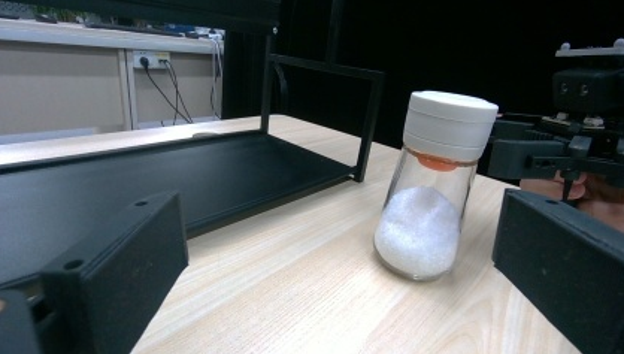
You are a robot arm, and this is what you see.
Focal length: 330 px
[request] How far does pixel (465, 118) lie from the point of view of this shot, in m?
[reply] Depth: 0.177 m.
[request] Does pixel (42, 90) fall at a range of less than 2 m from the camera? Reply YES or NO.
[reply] YES
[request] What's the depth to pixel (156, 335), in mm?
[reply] Somewhere near 165 mm.
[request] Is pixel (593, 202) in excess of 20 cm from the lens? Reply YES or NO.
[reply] YES
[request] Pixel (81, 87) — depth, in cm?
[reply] Roughly 141.7 cm.
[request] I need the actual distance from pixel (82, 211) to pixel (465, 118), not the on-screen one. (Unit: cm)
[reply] roughly 28.7 cm
